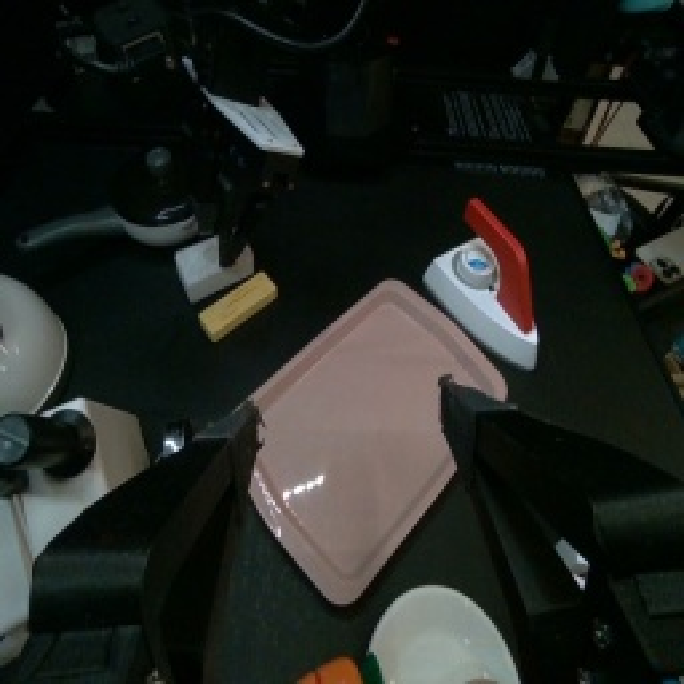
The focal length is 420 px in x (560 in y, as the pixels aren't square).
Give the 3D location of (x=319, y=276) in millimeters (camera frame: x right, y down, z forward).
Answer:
(-26, -56, 455)

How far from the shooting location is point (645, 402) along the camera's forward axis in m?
0.393

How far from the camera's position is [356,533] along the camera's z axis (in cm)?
31.6

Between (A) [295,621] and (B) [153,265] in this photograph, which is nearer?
(A) [295,621]

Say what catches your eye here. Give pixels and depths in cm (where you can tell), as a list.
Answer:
- rice (209, 265)
- egg block (236, 308): 41.5 cm
- pink board (375, 375): 39.0 cm

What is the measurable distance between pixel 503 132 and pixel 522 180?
9.5 cm

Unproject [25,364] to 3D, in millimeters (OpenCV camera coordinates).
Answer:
(-263, 12, 342)

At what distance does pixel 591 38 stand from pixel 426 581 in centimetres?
72.4

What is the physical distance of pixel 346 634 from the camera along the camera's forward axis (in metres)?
0.285

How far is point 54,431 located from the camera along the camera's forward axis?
0.176 metres

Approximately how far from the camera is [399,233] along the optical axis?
496mm

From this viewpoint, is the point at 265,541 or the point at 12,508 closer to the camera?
the point at 12,508

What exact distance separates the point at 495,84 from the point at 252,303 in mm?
516

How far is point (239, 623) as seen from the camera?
0.286 metres

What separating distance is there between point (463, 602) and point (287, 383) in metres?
0.193

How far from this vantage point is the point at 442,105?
2.142 feet

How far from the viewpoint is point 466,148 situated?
574mm

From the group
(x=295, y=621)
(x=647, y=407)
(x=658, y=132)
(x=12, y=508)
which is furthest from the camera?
(x=658, y=132)
